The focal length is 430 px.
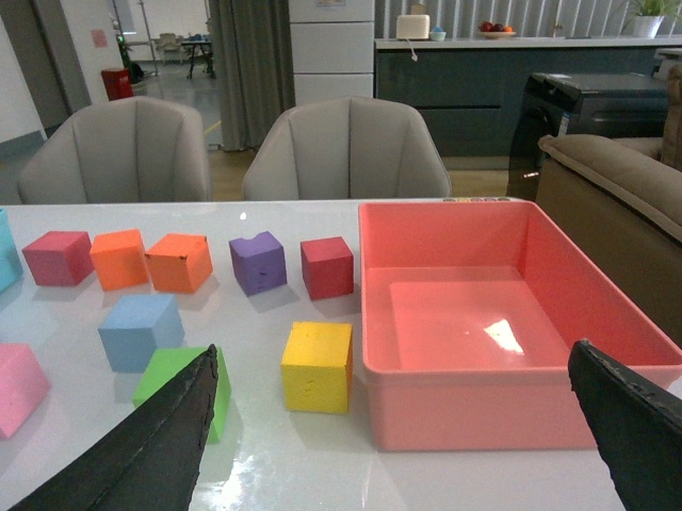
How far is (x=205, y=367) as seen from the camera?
0.303ft

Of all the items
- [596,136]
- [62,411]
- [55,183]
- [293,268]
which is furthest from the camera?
[596,136]

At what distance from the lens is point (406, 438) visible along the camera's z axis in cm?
35.3

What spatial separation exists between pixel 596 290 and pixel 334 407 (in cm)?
28.9

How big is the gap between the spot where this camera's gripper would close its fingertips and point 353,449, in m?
0.310

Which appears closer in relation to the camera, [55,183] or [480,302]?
[480,302]

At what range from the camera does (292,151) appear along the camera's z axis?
1048 millimetres

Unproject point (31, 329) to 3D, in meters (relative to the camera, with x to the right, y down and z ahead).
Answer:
(-0.392, 0.087, 0.530)

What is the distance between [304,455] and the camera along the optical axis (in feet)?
1.219

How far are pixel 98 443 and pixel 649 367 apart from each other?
35.9 centimetres

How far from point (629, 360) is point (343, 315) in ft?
1.003

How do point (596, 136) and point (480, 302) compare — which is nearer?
point (480, 302)

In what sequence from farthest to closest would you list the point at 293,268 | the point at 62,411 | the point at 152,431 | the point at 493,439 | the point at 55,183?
the point at 55,183 → the point at 293,268 → the point at 62,411 → the point at 493,439 → the point at 152,431

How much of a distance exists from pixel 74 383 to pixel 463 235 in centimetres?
51.5

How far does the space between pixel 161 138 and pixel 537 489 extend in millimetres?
1071

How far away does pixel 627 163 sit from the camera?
1.293 metres

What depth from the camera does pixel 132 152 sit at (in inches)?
43.12

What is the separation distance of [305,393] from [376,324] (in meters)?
0.158

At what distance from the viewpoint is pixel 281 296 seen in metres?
0.585

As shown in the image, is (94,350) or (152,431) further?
(94,350)

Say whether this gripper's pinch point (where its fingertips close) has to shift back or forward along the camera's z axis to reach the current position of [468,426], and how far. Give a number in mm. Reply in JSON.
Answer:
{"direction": "forward", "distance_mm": 245}

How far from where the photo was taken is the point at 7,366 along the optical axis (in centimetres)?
38.3

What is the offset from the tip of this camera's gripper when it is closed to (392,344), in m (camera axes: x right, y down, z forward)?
(0.051, 0.074, 0.391)

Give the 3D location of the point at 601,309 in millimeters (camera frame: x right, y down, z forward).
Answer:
(259, 48, 420)

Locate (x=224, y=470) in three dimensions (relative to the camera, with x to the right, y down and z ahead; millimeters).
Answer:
(-100, 179, 360)

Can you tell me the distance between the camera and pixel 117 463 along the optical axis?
6.6 cm

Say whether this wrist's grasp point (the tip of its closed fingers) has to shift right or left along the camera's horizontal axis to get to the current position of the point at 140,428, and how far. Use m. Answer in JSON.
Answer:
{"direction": "left", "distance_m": 0.043}
